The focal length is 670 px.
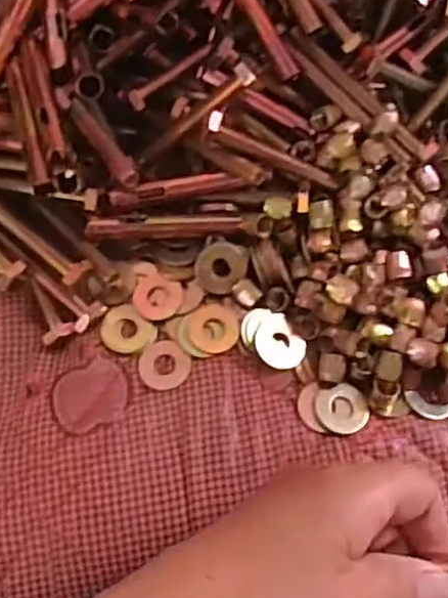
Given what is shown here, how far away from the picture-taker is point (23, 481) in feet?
0.970

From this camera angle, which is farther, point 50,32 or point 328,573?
point 50,32

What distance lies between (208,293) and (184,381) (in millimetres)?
45

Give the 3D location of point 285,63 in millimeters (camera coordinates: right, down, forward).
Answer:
(32, -123, 344)

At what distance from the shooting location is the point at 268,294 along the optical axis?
32.9 centimetres

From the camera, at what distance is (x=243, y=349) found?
32.2 centimetres

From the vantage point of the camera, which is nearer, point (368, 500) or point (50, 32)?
point (368, 500)

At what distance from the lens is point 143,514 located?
0.966ft

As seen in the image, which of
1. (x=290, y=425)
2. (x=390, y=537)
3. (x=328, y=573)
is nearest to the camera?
(x=328, y=573)

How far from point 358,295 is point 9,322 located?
17.0cm

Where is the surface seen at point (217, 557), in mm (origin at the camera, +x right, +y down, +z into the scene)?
(-2, 81, 214)

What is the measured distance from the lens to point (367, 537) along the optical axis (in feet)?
0.754

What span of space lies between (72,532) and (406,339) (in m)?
0.171

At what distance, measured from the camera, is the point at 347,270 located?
328 mm

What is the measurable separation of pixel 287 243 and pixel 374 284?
0.157ft

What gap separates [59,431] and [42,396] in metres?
0.019

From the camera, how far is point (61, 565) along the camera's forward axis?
28.8 cm

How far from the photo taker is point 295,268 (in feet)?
1.109

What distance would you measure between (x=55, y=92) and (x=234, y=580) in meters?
0.239

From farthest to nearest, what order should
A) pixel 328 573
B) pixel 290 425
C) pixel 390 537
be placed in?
1. pixel 290 425
2. pixel 390 537
3. pixel 328 573

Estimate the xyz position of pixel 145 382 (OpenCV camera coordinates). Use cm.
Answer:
(-3.6, 3.9, 31.4)

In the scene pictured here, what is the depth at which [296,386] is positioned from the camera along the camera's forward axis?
0.317 meters

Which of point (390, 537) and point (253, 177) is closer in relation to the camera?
point (390, 537)
